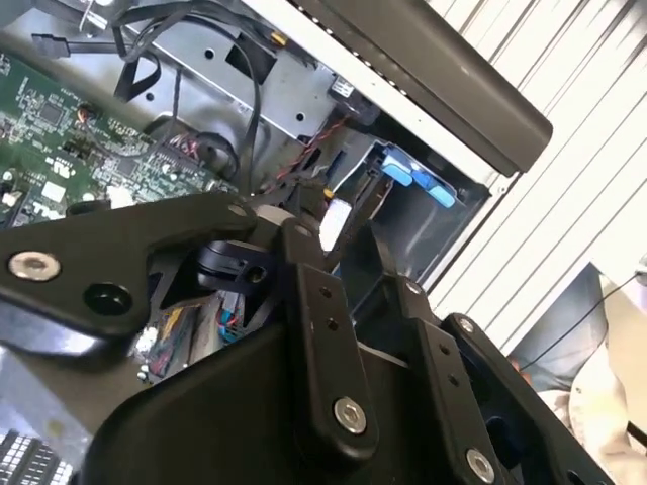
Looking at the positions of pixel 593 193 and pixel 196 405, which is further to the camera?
pixel 593 193

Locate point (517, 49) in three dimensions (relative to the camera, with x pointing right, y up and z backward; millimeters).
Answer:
(173, 172, -353)

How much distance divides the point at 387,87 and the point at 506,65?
243mm

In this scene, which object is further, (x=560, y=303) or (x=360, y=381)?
(x=560, y=303)

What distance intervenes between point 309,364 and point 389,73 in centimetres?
14.5

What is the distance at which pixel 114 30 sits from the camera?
0.610 ft

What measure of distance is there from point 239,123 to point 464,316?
0.258m

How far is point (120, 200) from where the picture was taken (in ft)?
0.728

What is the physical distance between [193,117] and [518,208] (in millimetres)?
328

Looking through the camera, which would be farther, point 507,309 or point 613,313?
point 613,313

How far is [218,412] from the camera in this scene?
2.45 inches

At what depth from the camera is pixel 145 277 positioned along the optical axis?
73mm

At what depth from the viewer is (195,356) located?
29.7cm

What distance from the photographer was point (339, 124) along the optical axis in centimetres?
25.3

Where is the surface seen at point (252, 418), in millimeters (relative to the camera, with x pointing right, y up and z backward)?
(-11, -29, -64)

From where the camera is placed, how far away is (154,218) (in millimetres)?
88

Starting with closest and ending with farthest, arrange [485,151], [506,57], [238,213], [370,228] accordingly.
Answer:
[238,213], [370,228], [485,151], [506,57]

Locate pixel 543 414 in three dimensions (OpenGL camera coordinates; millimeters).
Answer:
(52, -41, -93)

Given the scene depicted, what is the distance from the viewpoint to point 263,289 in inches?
4.27

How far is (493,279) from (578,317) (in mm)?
376

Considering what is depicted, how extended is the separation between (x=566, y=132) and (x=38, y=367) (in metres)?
0.457

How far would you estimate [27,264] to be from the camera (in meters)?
0.063

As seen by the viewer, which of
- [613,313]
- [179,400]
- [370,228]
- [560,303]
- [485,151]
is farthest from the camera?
[613,313]
